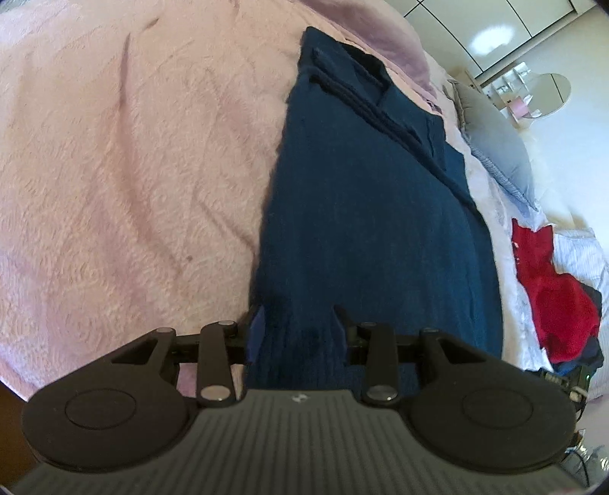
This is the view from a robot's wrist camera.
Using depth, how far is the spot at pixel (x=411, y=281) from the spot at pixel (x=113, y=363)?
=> 24cm
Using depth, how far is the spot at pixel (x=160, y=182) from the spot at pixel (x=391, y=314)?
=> 19cm
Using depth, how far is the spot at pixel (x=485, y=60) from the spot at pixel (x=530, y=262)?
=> 192cm
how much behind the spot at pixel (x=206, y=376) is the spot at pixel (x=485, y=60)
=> 147cm
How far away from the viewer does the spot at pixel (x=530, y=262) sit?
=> 65cm
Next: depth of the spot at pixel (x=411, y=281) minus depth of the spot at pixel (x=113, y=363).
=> 18cm
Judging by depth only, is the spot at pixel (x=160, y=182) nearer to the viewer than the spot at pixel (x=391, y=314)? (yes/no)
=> yes
